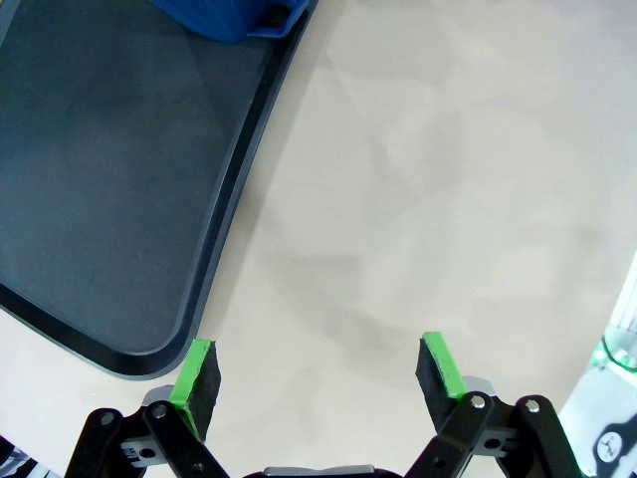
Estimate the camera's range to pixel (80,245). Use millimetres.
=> 209 mm
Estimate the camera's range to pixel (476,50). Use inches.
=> 7.4 in
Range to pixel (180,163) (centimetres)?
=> 20.0 cm
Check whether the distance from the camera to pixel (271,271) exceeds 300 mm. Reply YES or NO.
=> NO
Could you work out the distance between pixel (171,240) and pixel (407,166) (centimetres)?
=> 14.8 cm
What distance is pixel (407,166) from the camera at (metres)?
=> 0.203 m
